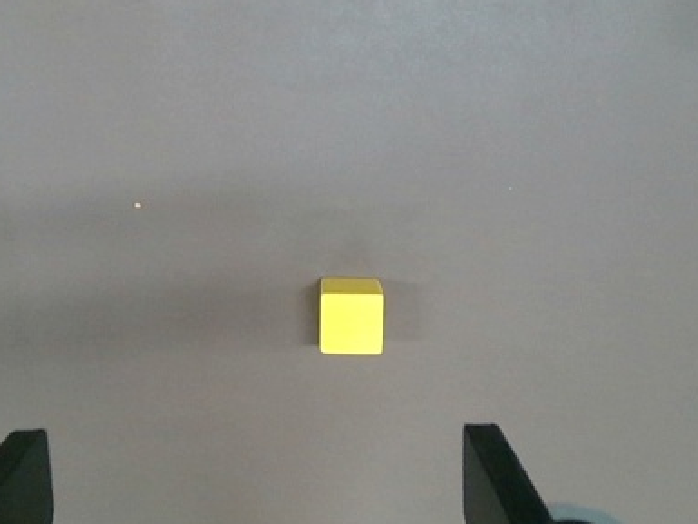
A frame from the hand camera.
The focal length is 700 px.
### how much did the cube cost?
can't tell from the photo

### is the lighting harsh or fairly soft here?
it's fairly soft, with only faint, blurry shadows on the surface.

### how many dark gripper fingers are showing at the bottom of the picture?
there are two, one on the left and one on the right.

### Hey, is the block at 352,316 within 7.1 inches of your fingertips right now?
No

